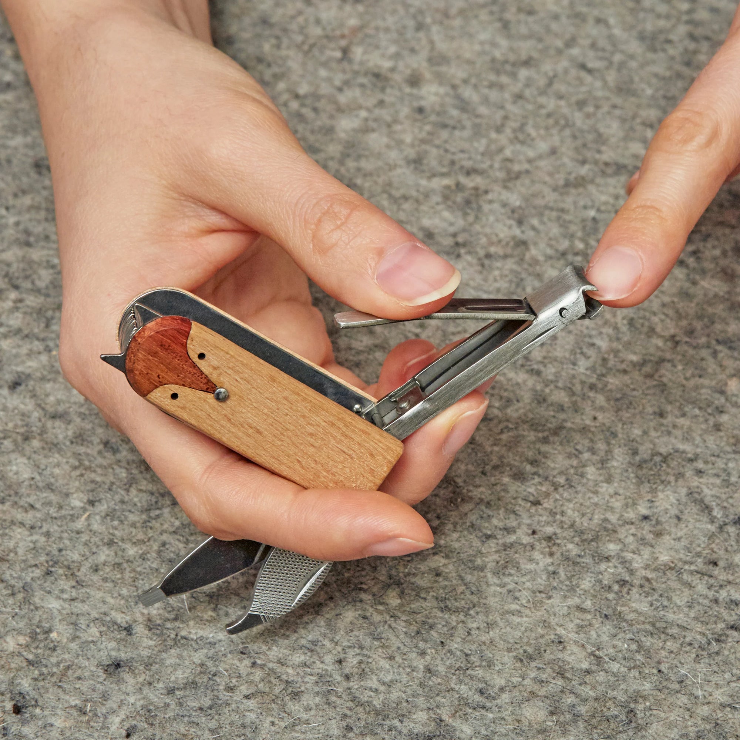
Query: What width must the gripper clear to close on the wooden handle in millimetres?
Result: approximately 20 mm
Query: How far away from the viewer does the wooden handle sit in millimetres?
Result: approximately 266 mm
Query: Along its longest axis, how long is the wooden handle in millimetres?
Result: approximately 64 mm
